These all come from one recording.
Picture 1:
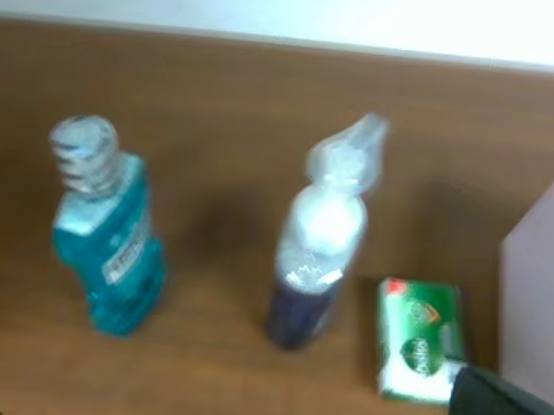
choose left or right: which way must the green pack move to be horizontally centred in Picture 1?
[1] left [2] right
[1]
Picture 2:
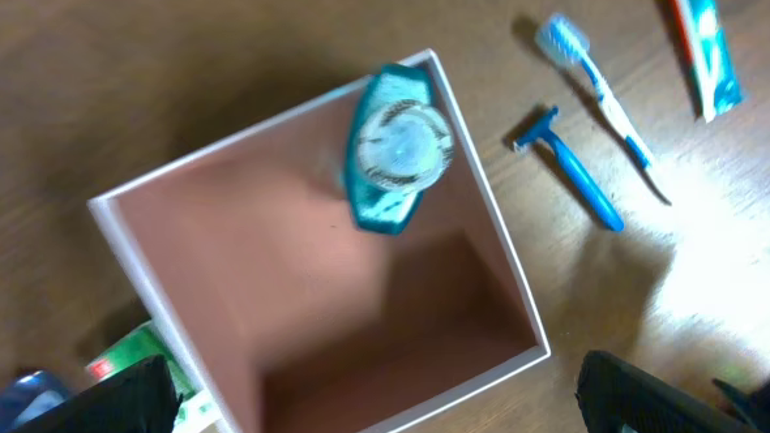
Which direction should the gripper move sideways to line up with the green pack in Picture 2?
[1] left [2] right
[1]
